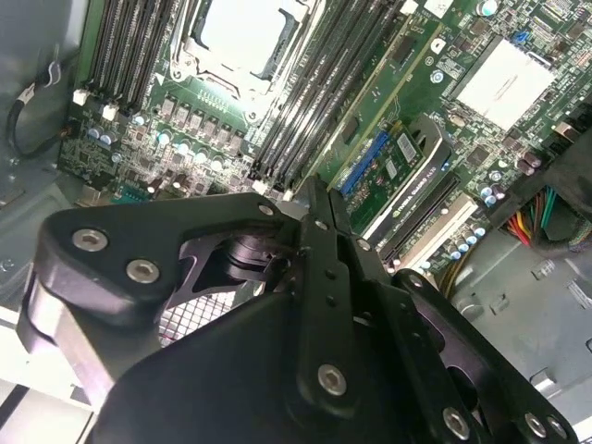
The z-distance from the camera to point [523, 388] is 9.3 centimeters.
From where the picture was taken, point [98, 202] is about 27.9 centimeters away.
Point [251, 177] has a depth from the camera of 27.0 centimeters.
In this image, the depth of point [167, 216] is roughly 9.2 centimeters.
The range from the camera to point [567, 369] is 20.0 centimeters.
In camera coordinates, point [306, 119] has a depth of 25.4 centimeters.
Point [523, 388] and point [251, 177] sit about 21.2 centimeters from each other.
